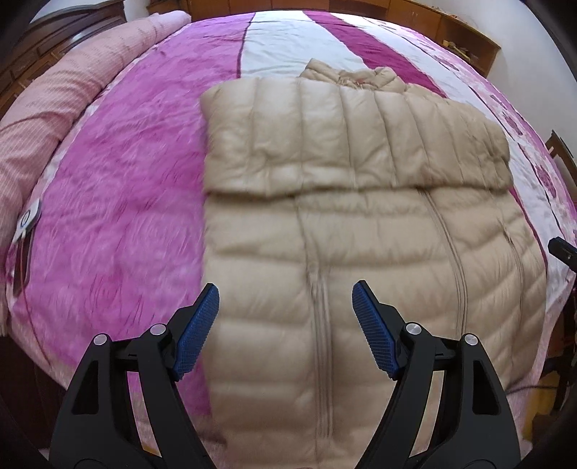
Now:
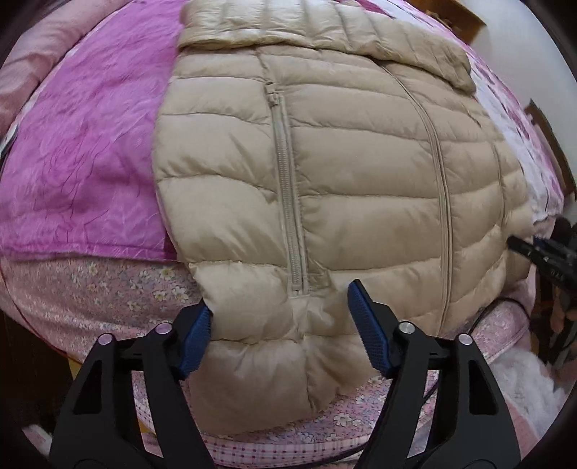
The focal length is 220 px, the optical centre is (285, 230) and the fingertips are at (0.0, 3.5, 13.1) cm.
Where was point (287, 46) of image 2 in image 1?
[329, 194]
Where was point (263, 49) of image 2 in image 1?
[302, 203]
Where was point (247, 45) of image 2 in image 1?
[284, 196]
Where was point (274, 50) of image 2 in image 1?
[315, 203]
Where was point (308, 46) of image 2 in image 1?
[351, 189]
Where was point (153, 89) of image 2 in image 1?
[185, 244]
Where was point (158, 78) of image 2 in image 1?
[187, 221]
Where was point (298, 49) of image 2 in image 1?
[341, 196]
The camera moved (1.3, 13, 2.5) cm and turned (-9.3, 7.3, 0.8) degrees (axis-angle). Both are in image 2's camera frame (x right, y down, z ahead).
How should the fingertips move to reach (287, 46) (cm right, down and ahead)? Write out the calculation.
Same point in image 1: (329, 194)
Lens distortion: too large to triangulate
Estimated depth: about 15.2 cm
Right of the camera: about 0.2 cm
Down from the camera: about -17.2 cm
From the fingertips = (right, down, depth) - fingertips = (0.2, -17.2, 15.2) - (0.0, 3.5, 13.1) = (0.2, -20.7, 2.1) cm
Between the fingers? no
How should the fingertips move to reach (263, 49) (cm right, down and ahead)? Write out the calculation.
Same point in image 1: (302, 203)
Lens distortion: too large to triangulate
Estimated depth: about 14.7 cm
Right of the camera: about -2.0 cm
Down from the camera: about -16.2 cm
From the fingertips = (right, down, depth) - fingertips = (-2.0, -16.2, 14.7) - (0.0, 3.5, 13.1) = (-2.0, -19.7, 1.6) cm
Between the fingers? no
